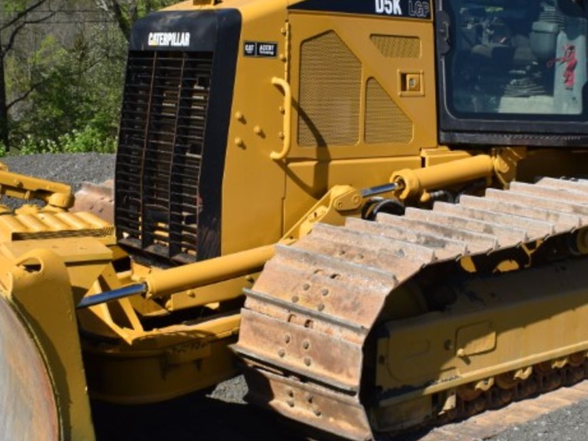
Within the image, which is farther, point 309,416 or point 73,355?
point 309,416

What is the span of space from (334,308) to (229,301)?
78cm

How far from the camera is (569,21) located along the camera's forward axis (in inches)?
210

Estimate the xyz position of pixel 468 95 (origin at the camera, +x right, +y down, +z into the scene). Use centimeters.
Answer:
(87, -62, 527)

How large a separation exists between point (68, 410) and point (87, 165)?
320 inches

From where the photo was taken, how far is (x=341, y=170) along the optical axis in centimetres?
503

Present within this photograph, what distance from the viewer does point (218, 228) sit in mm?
4741

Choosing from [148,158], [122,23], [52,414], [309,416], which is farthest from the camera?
[122,23]

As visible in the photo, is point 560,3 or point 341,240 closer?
point 341,240

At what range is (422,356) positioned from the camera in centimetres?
463

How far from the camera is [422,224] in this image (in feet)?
15.3

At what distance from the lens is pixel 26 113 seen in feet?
76.6

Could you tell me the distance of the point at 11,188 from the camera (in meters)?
6.38

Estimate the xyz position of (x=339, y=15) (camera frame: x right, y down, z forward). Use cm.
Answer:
(21, -95, 490)

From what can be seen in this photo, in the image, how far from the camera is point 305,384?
4.21 m

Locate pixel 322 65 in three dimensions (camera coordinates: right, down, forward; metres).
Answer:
(0.13, -0.72, 4.91)

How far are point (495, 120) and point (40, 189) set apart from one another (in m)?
2.85

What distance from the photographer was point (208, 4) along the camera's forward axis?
194 inches

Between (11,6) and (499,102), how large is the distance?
19861mm

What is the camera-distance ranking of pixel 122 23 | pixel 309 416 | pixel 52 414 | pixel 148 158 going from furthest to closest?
pixel 122 23 > pixel 148 158 > pixel 309 416 > pixel 52 414

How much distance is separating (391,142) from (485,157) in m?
0.55

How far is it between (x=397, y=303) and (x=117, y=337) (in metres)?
1.22

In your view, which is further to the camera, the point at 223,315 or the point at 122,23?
the point at 122,23
